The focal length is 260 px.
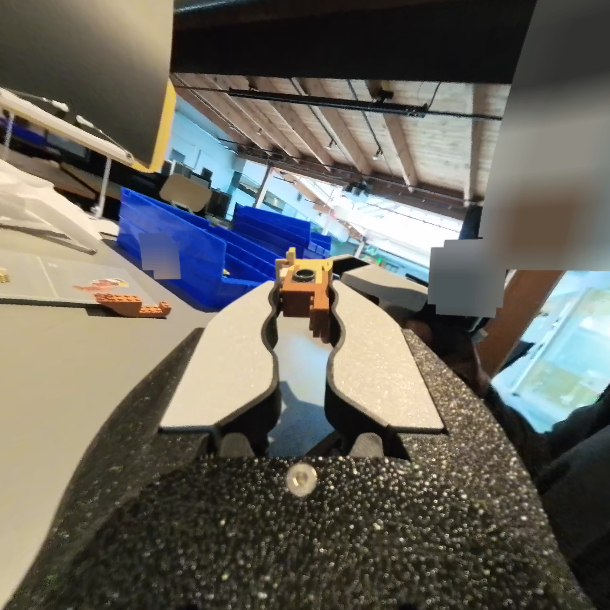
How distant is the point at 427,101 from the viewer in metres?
3.434

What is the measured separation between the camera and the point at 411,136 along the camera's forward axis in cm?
446.6

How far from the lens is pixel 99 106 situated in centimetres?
52.2

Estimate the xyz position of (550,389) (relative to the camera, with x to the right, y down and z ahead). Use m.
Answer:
(3.790, 1.296, 3.947)

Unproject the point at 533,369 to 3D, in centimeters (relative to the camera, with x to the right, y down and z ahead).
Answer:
(381.7, 106.9, 427.3)

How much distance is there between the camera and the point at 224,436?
6.2cm

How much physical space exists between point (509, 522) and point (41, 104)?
777mm

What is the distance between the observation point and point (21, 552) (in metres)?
0.095

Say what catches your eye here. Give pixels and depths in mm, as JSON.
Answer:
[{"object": "brown sub-assembly", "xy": [302, 292], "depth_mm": 123}, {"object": "grey table", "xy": [66, 363], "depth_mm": 183}]

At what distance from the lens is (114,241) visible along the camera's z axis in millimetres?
501

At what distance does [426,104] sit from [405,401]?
167.79 inches

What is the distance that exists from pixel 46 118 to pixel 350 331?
2.282ft

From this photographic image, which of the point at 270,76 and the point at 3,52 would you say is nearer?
the point at 3,52

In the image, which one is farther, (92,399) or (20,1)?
(20,1)

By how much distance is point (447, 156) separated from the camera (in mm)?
4565

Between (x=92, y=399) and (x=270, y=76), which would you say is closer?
(x=92, y=399)

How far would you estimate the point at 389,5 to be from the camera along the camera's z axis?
1992mm

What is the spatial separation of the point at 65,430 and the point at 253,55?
3.846m
